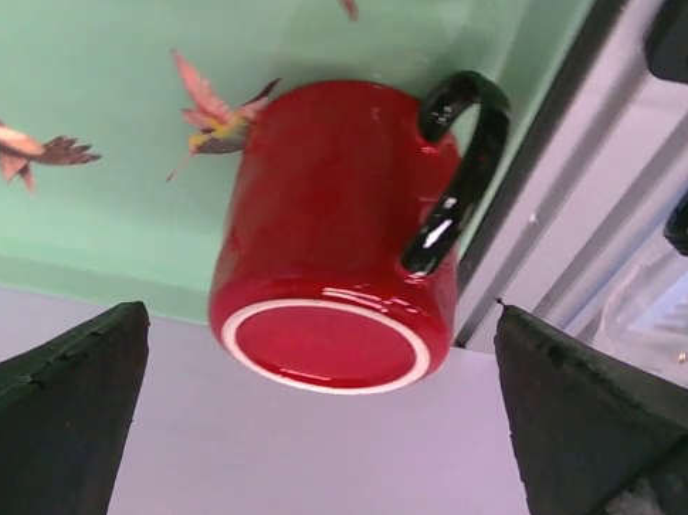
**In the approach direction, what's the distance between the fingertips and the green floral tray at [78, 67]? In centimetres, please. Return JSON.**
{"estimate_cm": 11.9}

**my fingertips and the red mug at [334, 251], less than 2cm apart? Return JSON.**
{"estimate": false}

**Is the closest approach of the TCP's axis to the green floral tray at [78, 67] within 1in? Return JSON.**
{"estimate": false}

